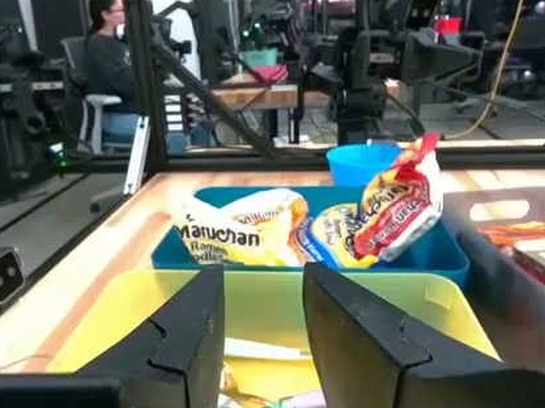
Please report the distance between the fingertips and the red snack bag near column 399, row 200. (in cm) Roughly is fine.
31
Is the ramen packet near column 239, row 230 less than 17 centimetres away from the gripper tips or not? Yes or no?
No.
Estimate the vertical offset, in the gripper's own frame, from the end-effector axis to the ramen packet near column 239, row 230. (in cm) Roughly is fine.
down 8
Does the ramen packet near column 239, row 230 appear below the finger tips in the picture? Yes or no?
No.
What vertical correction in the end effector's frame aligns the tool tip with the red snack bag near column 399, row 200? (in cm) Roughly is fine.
down 7
